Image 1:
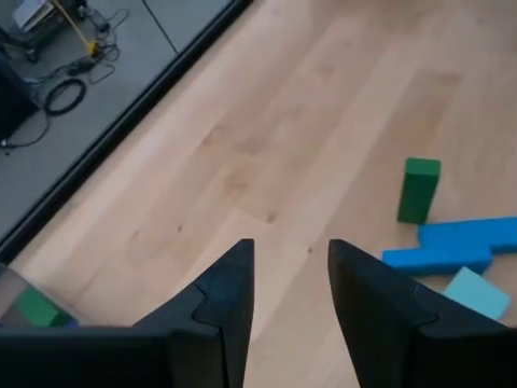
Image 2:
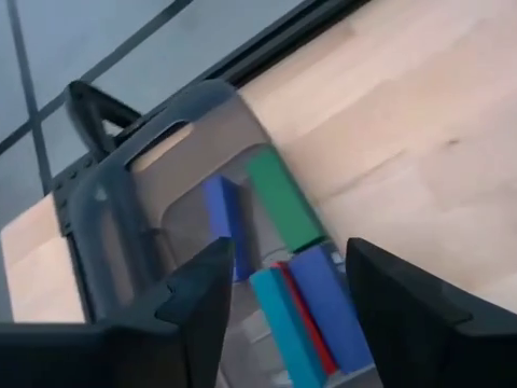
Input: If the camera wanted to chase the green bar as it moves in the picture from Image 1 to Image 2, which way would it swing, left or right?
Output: left
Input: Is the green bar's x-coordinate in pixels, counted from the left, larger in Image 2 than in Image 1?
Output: no
